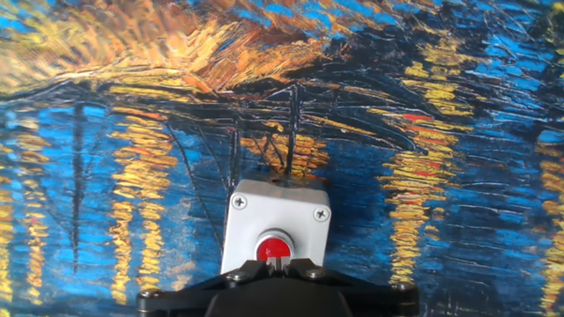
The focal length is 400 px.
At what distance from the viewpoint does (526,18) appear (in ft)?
1.11

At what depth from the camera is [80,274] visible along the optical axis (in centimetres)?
39.5

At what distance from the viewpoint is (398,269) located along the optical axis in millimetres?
382

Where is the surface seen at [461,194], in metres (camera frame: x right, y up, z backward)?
(0.161, -0.036, -0.366)

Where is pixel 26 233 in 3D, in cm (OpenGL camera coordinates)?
(-25.1, -7.7, -39.0)

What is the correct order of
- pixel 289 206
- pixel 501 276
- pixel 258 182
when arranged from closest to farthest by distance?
pixel 289 206 < pixel 258 182 < pixel 501 276

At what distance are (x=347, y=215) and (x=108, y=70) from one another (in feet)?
0.83

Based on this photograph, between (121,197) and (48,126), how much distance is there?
3.66 inches

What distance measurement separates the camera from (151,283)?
0.39 m

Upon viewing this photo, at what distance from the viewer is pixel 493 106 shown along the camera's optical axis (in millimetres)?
351

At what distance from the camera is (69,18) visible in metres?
0.35

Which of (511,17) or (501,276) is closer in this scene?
(511,17)

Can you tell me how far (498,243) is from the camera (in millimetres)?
373

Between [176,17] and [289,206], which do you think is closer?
[289,206]

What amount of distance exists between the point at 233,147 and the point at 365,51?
14.5 centimetres

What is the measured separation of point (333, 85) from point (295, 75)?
3.5cm

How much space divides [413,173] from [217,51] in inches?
8.17

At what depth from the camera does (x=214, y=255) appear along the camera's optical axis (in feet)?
1.27

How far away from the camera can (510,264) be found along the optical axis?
0.38 metres

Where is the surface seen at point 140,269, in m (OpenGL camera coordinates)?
(-0.141, -0.113, -0.391)

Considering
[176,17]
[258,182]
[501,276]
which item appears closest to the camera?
[258,182]

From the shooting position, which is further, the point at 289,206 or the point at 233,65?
the point at 233,65

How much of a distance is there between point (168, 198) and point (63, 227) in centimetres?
10.8
